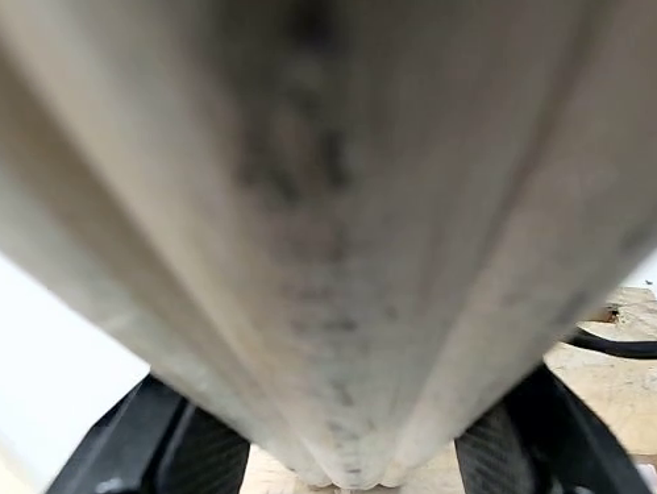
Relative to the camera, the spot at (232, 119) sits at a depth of 0.032m.
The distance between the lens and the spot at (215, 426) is 0.066m.
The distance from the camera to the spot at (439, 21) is 0.027m.
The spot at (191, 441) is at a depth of 0.060m.
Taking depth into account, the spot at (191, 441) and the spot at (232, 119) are 0.050m apart.
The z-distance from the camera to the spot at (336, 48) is 0.028m.
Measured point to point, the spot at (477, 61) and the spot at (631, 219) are 0.022m apart.
